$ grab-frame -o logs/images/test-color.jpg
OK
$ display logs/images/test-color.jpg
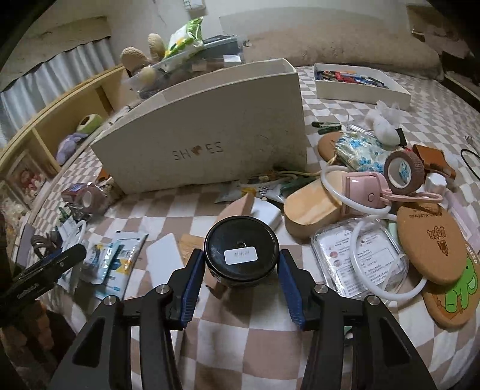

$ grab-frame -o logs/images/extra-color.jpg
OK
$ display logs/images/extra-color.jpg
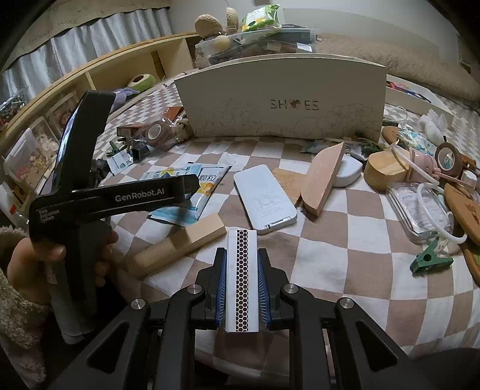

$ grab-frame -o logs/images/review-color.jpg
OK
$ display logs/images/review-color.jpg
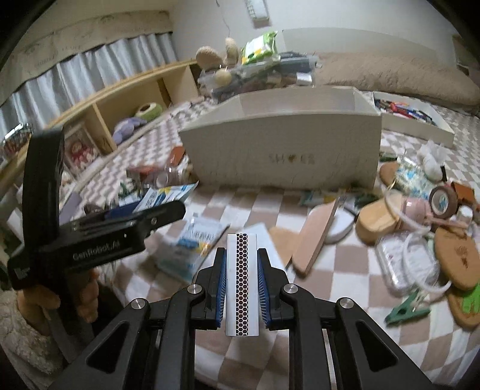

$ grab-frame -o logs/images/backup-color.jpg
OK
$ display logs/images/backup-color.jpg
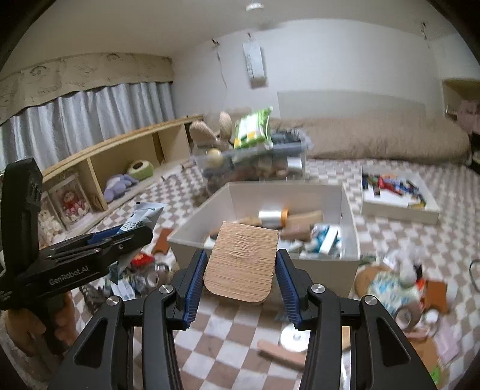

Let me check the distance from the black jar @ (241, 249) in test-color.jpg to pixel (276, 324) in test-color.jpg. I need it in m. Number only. 0.063
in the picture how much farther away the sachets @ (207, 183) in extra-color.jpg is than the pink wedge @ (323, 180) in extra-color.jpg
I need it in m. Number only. 0.039
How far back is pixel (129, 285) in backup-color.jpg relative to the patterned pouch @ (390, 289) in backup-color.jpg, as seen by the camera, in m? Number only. 0.124
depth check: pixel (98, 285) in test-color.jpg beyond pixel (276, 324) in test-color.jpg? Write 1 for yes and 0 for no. 1
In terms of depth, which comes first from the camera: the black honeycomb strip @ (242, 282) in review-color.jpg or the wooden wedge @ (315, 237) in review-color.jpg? black honeycomb strip
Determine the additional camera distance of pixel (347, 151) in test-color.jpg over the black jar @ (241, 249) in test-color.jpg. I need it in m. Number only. 0.072
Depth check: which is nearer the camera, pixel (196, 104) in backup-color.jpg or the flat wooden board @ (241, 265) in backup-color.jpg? flat wooden board @ (241, 265) in backup-color.jpg
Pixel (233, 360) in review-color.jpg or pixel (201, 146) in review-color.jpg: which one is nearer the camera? pixel (233, 360) in review-color.jpg
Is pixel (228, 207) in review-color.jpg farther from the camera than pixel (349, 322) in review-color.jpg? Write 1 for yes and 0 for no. 1
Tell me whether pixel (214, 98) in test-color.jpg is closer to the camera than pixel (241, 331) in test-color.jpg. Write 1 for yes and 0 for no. 0
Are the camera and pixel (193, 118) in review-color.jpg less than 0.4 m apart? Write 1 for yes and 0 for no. 0
